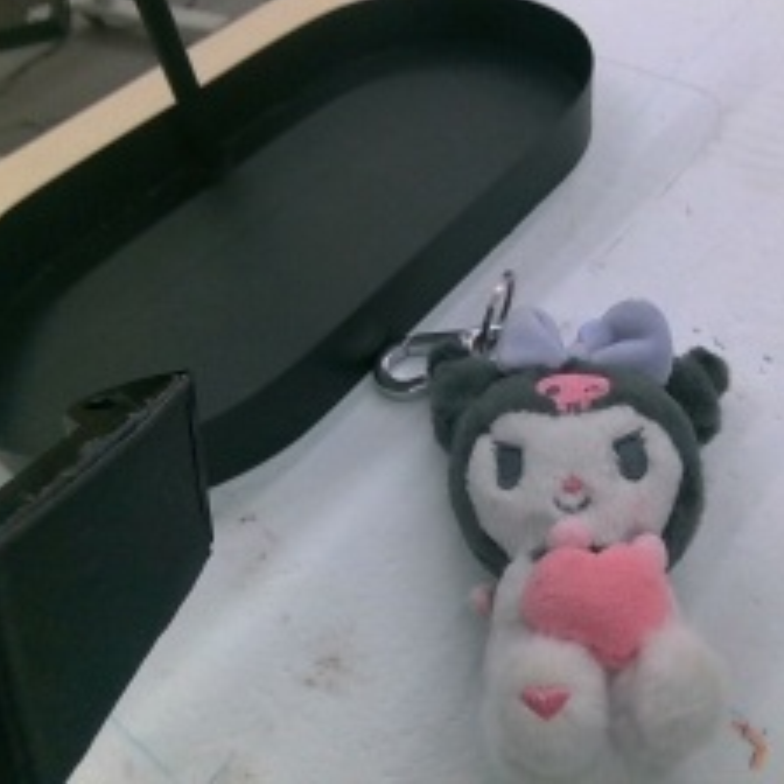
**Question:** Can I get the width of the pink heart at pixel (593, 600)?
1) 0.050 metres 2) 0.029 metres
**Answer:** 2) 0.029 metres

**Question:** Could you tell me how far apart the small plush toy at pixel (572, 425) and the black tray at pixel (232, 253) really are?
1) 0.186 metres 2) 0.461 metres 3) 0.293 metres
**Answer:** 1) 0.186 metres

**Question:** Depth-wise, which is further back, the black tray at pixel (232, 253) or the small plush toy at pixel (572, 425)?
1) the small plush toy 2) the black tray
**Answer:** 2) the black tray

